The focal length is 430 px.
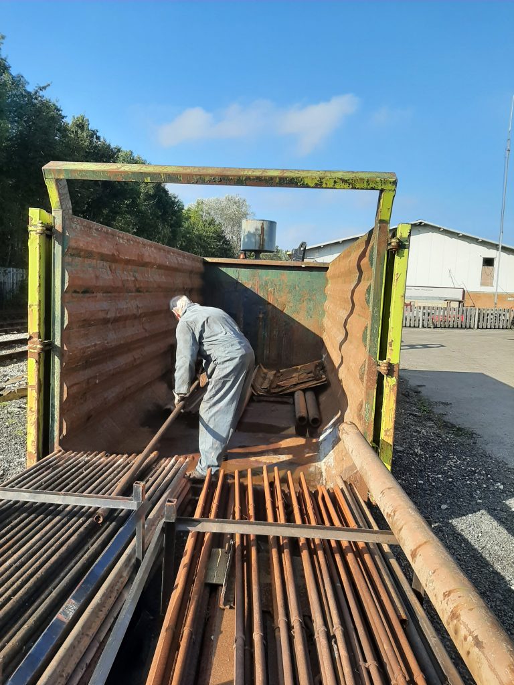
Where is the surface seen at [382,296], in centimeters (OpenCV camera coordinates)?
(87, -32, 298)

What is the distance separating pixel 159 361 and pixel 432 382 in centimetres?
628

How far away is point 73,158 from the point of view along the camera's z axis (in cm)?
2017

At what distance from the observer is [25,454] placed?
4094mm

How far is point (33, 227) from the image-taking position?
286 centimetres

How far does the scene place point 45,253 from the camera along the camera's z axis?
294 centimetres

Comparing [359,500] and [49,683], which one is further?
[359,500]

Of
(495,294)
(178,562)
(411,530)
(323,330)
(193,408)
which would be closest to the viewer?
(411,530)

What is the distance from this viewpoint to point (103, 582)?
5.85ft

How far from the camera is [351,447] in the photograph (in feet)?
8.21

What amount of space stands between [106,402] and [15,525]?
1.75 m

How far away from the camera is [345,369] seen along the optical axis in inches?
167

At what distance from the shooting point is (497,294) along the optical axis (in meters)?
28.9

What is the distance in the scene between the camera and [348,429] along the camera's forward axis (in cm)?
275

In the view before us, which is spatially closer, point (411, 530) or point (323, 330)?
point (411, 530)

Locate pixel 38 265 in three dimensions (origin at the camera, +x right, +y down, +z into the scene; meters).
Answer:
(-1.46, -0.51, 2.89)

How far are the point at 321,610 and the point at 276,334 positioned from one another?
5.71 metres

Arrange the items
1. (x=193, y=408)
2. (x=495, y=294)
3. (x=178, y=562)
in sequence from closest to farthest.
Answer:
(x=178, y=562) < (x=193, y=408) < (x=495, y=294)

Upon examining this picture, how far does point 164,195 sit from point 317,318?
2418 centimetres

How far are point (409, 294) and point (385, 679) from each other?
2981 centimetres

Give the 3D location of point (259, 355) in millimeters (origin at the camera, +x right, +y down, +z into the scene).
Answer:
(40, 221, 7301)

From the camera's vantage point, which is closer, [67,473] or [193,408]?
[67,473]

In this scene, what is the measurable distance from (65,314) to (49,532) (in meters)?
1.49
